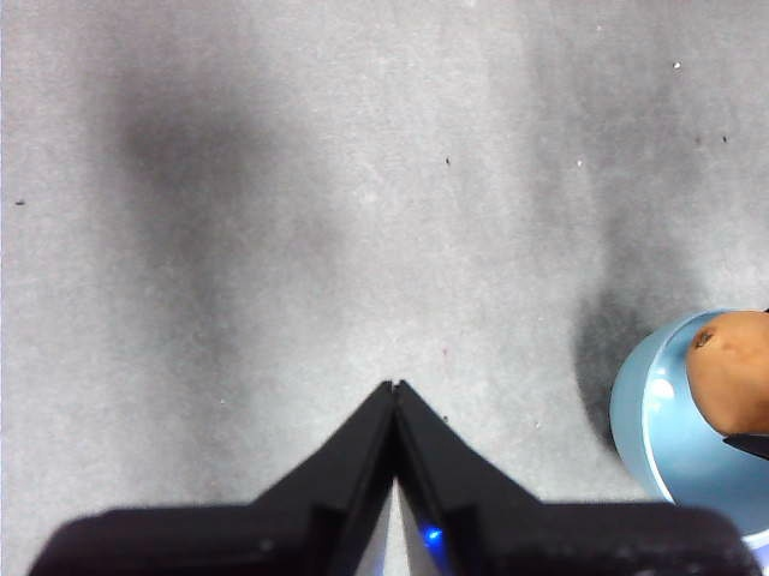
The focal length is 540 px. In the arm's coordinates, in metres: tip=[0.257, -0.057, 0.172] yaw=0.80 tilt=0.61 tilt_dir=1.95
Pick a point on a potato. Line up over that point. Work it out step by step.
Potato: pixel (733, 373)
Where the gripper would land: (308, 406)
Gap right in the picture ≈ 0.191 m
Gap up in the picture ≈ 0.014 m
Picture right, in the arm's axes = (cos(yaw), sin(yaw)) = (cos(0.80), sin(0.80)) = (0.697, 0.717)
Picture up, in the arm's axes = (-sin(yaw), cos(yaw)) = (-0.717, 0.697)
Move = gap right × picture right + gap up × picture up = 0.191 × (0.697, 0.717) + 0.014 × (-0.717, 0.697) = (0.123, 0.147) m
Goal = tip + move = (0.257, -0.057) + (0.123, 0.147) = (0.380, 0.090) m
Distance to move = √(0.123² + 0.147²) = 0.192 m
Lined up before moving (within 0.02 m)? 0.192 ≥ 0.02, so no
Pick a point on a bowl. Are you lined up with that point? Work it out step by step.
Bowl: pixel (661, 425)
Where the gripper would land: (308, 406)
Gap right in the picture ≈ 0.217 m
Gap up in the picture ≈ -0.014 m
Picture right, in the arm's axes = (cos(yaw), sin(yaw)) = (cos(0.80), sin(0.80)) = (0.697, 0.717)
Picture up, in the arm's axes = (-sin(yaw), cos(yaw)) = (-0.717, 0.697)
Move = gap right × picture right + gap up × picture up = 0.217 × (0.697, 0.717) + (-0.014) × (-0.717, 0.697) = (0.161, 0.146) m
Goal = tip + move = (0.257, -0.057) + (0.161, 0.146) = (0.418, 0.089) m
Distance to move = √(0.161² + 0.146²) = 0.217 m
Lined up (within 0.02 m)? 0.217 ≥ 0.02, so no
